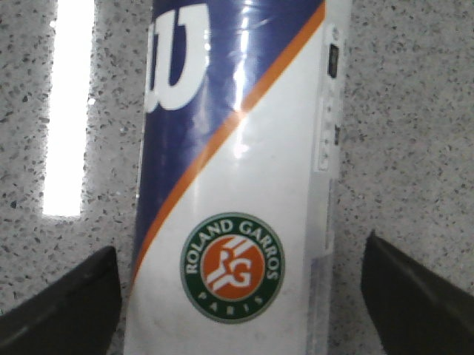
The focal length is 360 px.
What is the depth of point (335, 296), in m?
0.19
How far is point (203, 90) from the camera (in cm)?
10.0
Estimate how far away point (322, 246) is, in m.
0.11
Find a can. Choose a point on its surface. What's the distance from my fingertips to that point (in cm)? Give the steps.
Where the fingertips would meet: at (244, 268), depth ≈ 11.7 cm
Can: at (231, 279), depth ≈ 10.0 cm
Forward = object depth - fingertip depth = 10.0 - 11.7 = -1.7 cm
Right of the fingertips ≈ -0.4 cm
Down from the fingertips ≈ -0.2 cm
Straight-line distance = √(forward² + right² + down²) = √((-1.7)² + (-0.4)² + (-0.2)²) = 1.8 cm
